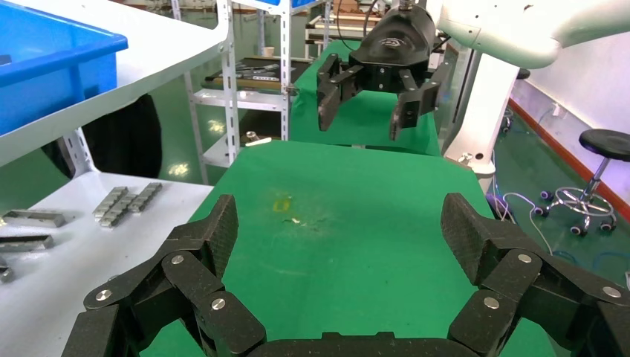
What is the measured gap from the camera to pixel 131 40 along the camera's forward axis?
547 mm

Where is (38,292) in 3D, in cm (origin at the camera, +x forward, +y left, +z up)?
(56.3, 48.8, -19.4)

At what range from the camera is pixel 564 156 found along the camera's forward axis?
2.66 m

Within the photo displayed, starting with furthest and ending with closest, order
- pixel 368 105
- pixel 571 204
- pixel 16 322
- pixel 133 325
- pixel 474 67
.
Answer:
pixel 571 204
pixel 474 67
pixel 368 105
pixel 16 322
pixel 133 325

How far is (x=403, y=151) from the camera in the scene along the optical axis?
1350mm

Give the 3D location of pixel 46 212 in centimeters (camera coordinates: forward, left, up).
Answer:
(71.6, 60.2, -6.7)

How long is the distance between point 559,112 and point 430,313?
318.5cm

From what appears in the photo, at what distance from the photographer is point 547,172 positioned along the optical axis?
98.60 inches

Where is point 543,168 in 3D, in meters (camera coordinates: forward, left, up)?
(2.544, -1.807, 0.111)

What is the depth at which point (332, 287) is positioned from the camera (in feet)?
1.60

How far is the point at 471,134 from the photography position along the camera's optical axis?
65.82 inches

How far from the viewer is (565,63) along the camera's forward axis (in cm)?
284.8

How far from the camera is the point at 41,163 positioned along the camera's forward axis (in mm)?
2203

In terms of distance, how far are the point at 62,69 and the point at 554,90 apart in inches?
144.21

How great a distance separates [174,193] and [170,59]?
42.3cm

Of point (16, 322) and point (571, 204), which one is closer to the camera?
point (16, 322)

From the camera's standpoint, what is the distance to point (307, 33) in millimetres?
2471

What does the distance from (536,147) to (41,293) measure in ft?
11.01

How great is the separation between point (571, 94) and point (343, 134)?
2.54 m

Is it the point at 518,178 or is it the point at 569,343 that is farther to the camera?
the point at 518,178

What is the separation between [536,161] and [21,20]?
3135 mm

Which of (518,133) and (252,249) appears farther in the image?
(518,133)

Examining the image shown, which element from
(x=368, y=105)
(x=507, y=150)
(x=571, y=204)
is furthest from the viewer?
(x=507, y=150)
